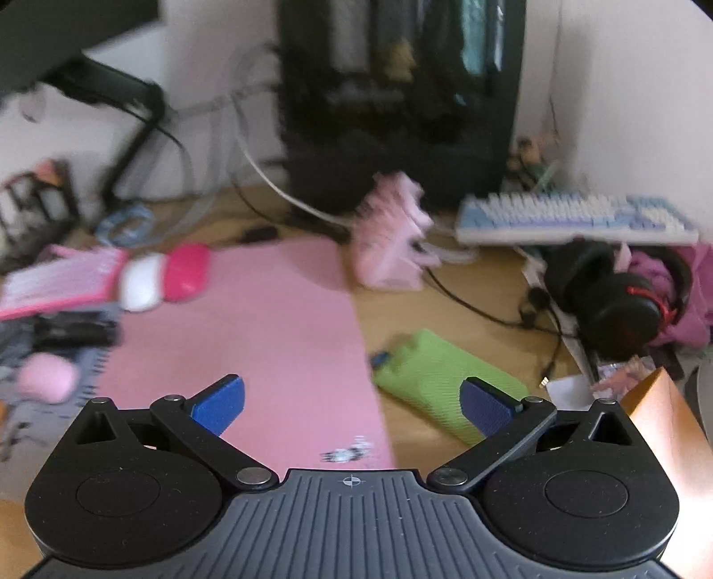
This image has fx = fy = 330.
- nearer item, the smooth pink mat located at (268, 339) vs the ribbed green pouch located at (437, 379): The ribbed green pouch
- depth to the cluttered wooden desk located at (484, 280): 39 centimetres
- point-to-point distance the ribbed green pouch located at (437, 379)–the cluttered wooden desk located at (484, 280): 18 centimetres
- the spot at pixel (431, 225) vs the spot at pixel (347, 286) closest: The spot at pixel (347, 286)
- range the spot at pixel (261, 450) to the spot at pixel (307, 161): 36 centimetres
